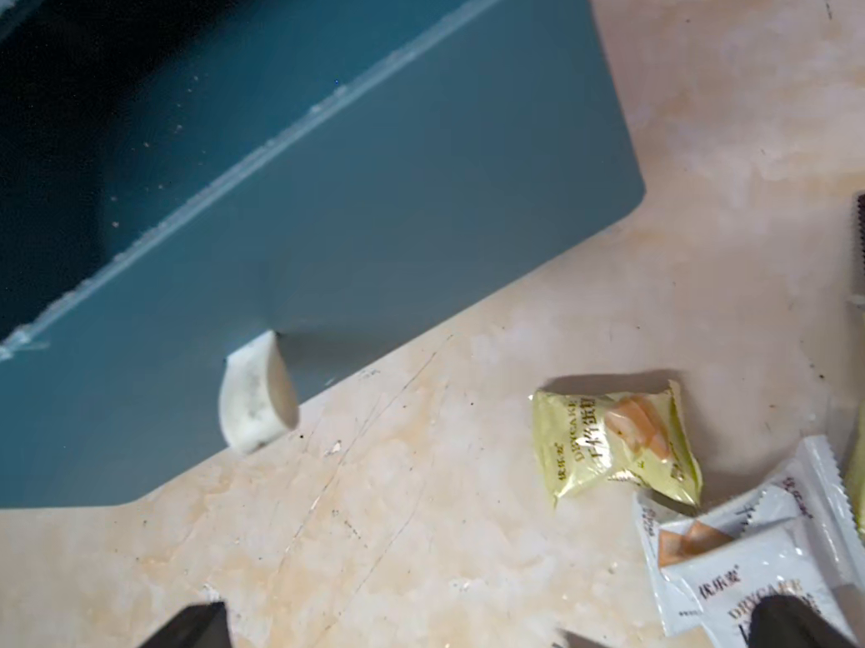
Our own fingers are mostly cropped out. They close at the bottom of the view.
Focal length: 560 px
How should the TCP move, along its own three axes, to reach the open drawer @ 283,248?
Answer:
Approximately 4.0 cm left, 5.2 cm up and 4.2 cm forward.
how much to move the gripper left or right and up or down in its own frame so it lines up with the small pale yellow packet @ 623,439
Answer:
The alignment correction needed for the small pale yellow packet @ 623,439 in the tool frame is 6.0 cm right and 6.2 cm down.
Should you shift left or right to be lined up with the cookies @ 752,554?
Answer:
The answer is right.
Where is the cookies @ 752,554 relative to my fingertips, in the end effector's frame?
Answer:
Measured from the fingertips in the tool frame, the cookies @ 752,554 lie 9.8 cm right, 7.4 cm down and 8.8 cm forward.
